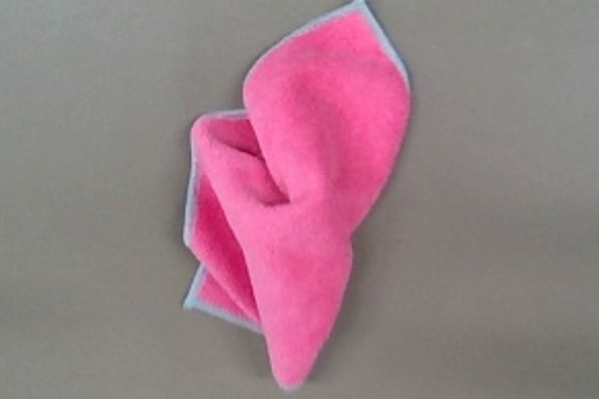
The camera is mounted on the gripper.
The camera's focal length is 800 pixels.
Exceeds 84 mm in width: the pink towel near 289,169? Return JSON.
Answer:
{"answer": true}
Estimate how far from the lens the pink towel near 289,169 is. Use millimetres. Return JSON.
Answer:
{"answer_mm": 459}
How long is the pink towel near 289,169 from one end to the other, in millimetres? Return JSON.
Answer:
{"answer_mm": 214}
